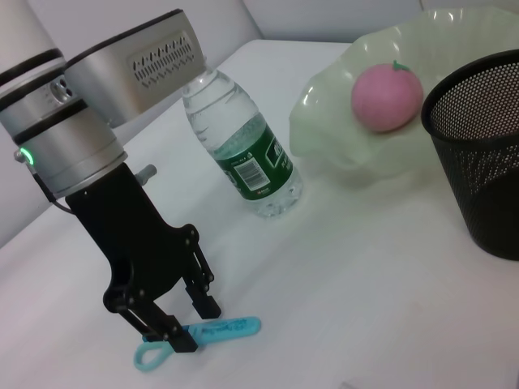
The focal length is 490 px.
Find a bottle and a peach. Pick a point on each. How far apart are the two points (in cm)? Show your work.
Bottle: at (243, 150), depth ≈ 42.7 cm
Peach: at (387, 97), depth ≈ 44.3 cm
Offset across the image ≈ 13.7 cm
Depth offset = 44.3 − 42.7 = 1.6 cm
Total distance = √(offset across the image² + depth offset²) = √(13.7² + 1.6²) = 13.8 cm
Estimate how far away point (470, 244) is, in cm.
34.0
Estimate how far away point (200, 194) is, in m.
0.581
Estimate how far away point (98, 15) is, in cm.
77.8
